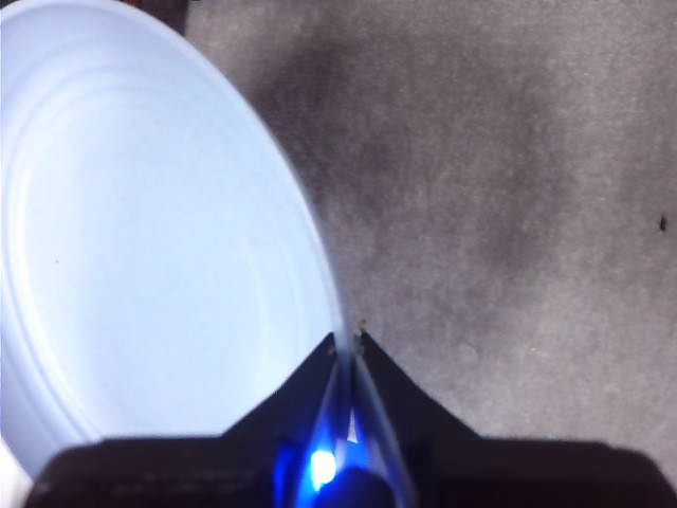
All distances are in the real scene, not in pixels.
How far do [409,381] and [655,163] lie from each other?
0.158 meters

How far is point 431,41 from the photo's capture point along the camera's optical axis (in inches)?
9.28

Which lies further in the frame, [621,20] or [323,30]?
[323,30]

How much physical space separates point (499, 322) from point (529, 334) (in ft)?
0.044

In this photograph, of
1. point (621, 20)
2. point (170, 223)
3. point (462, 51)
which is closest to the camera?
point (170, 223)

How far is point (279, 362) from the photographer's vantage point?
0.530 ft

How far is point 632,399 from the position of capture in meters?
0.196

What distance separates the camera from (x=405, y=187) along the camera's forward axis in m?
0.241

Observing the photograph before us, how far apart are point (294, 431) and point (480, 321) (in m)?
0.160

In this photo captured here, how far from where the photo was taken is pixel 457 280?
9.01 inches

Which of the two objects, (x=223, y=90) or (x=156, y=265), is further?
(x=156, y=265)

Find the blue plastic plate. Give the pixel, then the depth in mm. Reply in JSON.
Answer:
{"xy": [148, 243], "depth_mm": 178}

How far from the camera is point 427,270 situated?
0.235 m

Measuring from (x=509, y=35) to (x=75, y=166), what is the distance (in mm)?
192

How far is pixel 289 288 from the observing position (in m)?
0.153

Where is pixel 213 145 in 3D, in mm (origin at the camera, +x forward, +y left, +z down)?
(150, 42, -34)

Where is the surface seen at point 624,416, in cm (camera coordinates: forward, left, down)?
(19.6, -11.4, 6.7)

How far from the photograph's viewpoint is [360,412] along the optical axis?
0.113m
